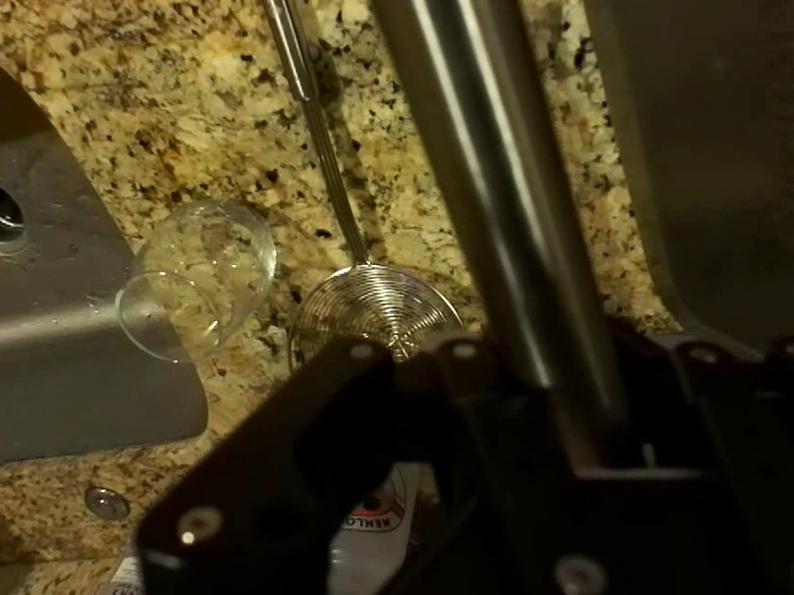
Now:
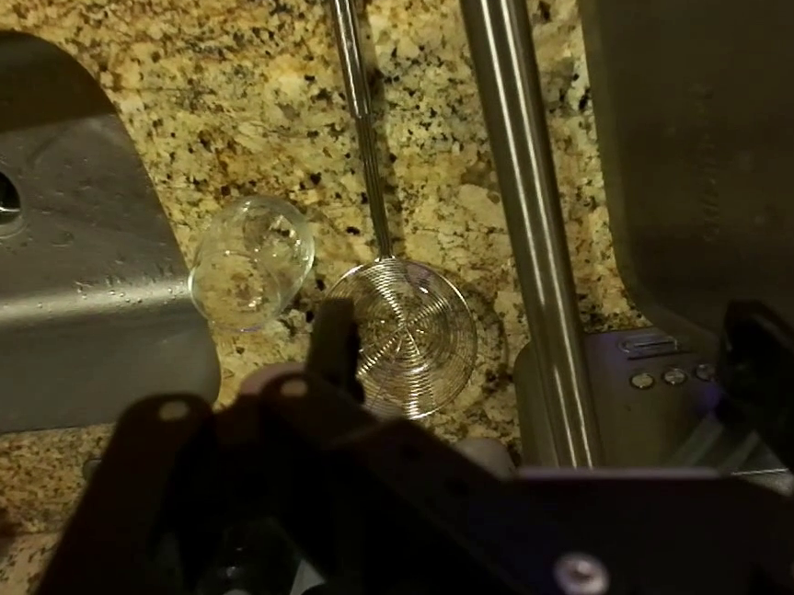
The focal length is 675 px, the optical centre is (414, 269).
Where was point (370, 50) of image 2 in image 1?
[310, 16]
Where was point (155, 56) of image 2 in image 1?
[73, 48]
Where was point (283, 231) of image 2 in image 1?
[244, 239]
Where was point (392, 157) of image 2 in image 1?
[355, 145]
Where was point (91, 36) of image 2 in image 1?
[3, 32]
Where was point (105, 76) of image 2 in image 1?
[26, 77]
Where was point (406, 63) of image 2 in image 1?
[355, 29]
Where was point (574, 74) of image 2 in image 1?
[564, 23]
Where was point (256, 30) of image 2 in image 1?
[177, 6]
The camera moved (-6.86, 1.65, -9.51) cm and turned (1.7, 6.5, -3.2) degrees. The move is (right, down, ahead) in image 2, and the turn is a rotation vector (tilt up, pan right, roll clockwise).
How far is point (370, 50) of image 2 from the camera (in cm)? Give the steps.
Match in image 1: (310, 16)
Lens distortion: small
With the camera's turn undone = (310, 16) rotated by (-1.7, -6.5, 3.2) degrees = (246, 25)
Shift in x = 246 − 370 = -124 px
Pixels from centre = 246 − 414 = -168 px
Depth = (focal length × move right − pixels from centre × move ahead) / shift = (675 × (-6.86) − (-168) × (-9.51)) / (-124) = (-4630.5 − 1597.68) / (-124) = -6228.18 / (-124) = 50.2 cm
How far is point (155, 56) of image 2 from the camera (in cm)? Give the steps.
Match in image 1: (73, 48)
Lens distortion: small
With the camera's turn undone = (73, 48) rotated by (-1.7, -6.5, 3.2) degrees = (-12, 34)
Shift in x = -12 − 155 = -167 px
Pixels from centre = -12 − 414 = -426 px
Depth = (focal length × move right − pixels from centre × move ahead) / shift = (675 × (-6.86) − (-426) × (-9.51)) / (-167) = (-4630.5 − 4051.26) / (-167) = -8681.76 / (-167) = 52.0 cm
